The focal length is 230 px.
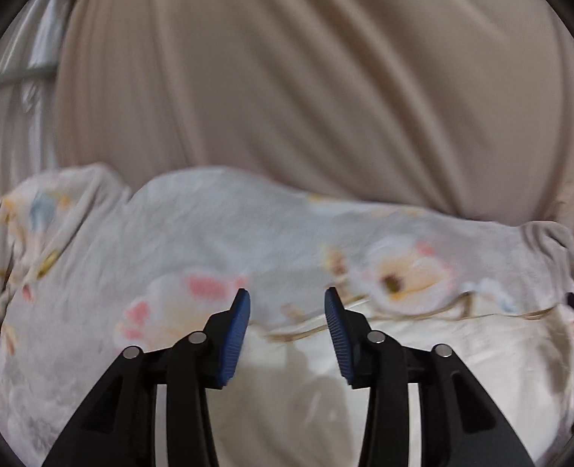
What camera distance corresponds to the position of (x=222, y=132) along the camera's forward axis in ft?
1.21

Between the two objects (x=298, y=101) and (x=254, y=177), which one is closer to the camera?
(x=298, y=101)

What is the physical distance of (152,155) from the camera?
0.40m

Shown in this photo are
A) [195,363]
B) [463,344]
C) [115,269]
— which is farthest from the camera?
[115,269]

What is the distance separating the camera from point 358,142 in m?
0.37

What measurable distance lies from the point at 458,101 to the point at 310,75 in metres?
0.28

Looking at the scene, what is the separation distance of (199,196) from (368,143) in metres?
0.32

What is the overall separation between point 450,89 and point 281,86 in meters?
0.30

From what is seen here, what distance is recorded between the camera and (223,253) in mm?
338

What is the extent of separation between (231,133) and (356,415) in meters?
0.42

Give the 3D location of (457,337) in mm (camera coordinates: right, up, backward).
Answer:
(193, -117, -189)

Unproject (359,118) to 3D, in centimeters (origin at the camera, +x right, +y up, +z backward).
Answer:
(11.9, 19.0, -33.7)

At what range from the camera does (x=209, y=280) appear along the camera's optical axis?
0.30 metres

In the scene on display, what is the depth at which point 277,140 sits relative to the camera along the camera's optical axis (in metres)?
0.38

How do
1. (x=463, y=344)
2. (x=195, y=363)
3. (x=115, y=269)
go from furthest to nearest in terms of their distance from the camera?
(x=115, y=269), (x=463, y=344), (x=195, y=363)

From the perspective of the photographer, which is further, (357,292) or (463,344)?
(357,292)

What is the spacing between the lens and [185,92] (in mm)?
302

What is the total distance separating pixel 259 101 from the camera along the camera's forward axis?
0.33 m

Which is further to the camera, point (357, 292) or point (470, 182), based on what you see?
point (470, 182)

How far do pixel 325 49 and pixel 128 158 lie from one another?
42.0 cm

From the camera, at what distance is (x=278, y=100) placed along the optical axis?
0.32 meters

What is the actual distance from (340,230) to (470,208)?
37.5 cm

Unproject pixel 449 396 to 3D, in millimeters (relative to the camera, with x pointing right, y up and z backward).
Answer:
(49, -49, -43)
